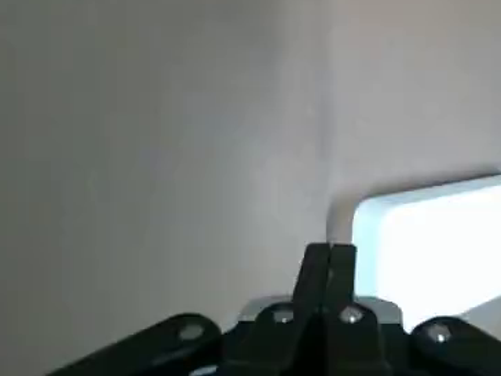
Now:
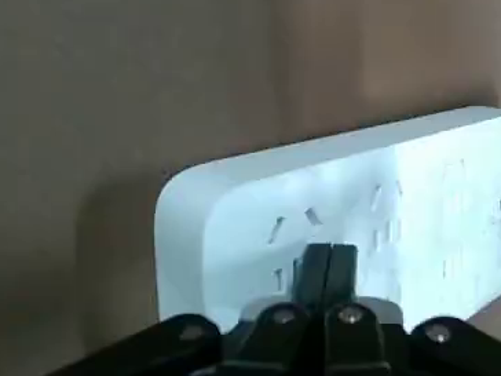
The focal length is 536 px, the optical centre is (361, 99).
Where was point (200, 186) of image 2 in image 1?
[374, 206]
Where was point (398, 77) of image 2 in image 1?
[459, 158]
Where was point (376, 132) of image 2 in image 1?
[447, 188]
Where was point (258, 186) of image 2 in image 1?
[399, 208]
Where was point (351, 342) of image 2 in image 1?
on the gripper
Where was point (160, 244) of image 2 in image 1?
[354, 231]
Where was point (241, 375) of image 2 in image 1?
on the gripper
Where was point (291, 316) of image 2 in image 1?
on the gripper
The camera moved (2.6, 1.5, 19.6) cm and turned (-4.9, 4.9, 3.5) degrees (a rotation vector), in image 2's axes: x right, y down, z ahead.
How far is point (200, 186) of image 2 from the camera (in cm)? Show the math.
Same point in image 1: (374, 206)
Lens distortion: small
With the camera's turn undone = (374, 206) rotated by (4.9, -4.9, -3.5) degrees = (333, 160)
Shift in x = 333 − 200 = 133 px
Pixels from centre = 333 − 361 = -28 px
Depth = (focal length × move right − pixels from centre × move ahead) ÷ shift = (536 × 2.6 − (-28) × 19.6) ÷ 133 = (1393.6 − (-548.8)) ÷ 133 = 1942.4 ÷ 133 = 14.6 cm
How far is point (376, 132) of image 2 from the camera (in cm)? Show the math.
Same point in image 1: (447, 188)
Lens distortion: small
With the camera's turn undone = (447, 188) rotated by (4.9, -4.9, -3.5) degrees = (404, 137)
Shift in x = 404 − 376 = 28 px
Pixels from centre = 404 − 361 = 43 px
Depth = (focal length × move right − pixels from centre × move ahead) ÷ shift = (536 × 2.6 − 43 × 19.6) ÷ 28 = (1393.6 − 842.8) ÷ 28 = 550.8 ÷ 28 = 19.7 cm
